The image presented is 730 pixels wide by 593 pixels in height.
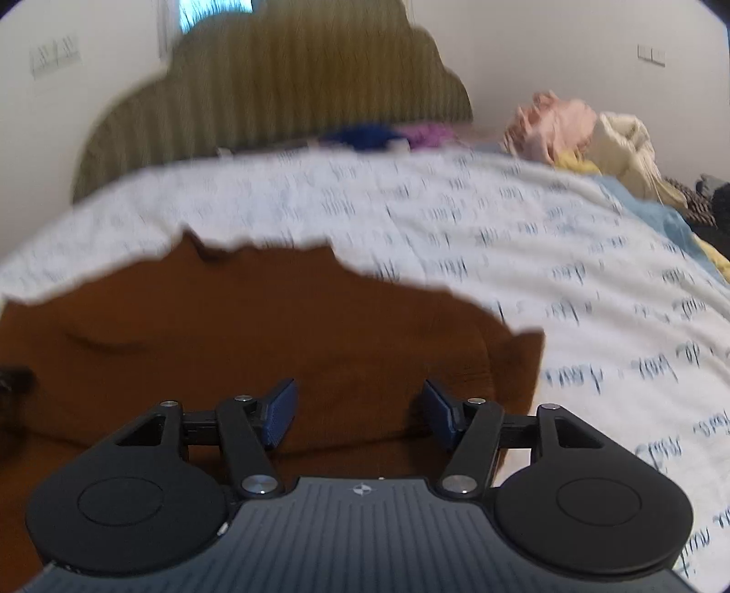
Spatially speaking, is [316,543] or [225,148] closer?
[316,543]

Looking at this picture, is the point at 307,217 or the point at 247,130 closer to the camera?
the point at 307,217

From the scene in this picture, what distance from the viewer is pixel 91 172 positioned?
2.348 ft

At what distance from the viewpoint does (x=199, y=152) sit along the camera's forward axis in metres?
0.944

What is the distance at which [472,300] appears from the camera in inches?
9.21

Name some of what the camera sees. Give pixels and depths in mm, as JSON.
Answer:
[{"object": "bed", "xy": [525, 256], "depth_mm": 294}]

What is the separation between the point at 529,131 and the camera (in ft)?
2.356

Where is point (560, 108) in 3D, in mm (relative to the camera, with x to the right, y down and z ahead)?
(569, -559, 722)

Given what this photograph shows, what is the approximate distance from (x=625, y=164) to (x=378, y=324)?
2.310 feet

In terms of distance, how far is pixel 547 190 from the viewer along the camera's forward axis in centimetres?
44.6

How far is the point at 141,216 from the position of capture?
395mm

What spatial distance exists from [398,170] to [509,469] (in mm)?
465

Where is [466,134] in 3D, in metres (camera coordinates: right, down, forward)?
(0.483, -0.772, 1.353)

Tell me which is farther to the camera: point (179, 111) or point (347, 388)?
point (179, 111)

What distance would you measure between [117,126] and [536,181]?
3.567 ft

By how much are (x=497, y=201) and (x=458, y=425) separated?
40.8cm

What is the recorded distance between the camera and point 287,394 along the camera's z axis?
0.391 ft

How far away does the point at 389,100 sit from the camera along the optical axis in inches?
54.66
